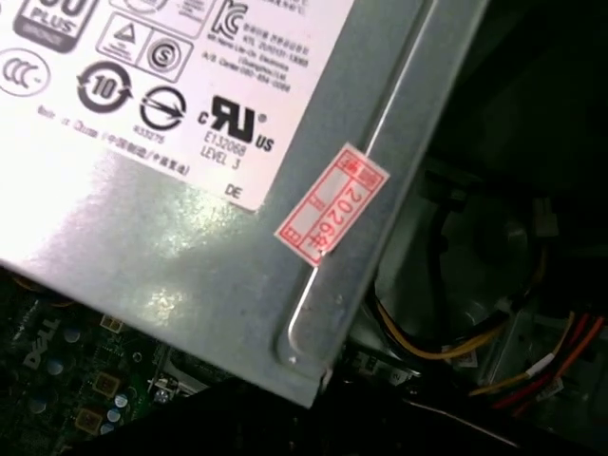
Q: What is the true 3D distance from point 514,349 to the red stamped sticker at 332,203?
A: Roughly 0.187 m in a straight line.
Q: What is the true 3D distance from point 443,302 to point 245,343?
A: Roughly 0.172 m in a straight line.
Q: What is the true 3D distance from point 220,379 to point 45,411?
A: Roughly 0.087 m in a straight line.
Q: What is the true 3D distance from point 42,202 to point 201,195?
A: Roughly 0.020 m in a straight line.
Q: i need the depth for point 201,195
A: I'd say 0.047 m.
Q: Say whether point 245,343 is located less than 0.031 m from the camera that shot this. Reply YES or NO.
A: NO.
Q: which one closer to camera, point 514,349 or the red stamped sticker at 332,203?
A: Closer: the red stamped sticker at 332,203
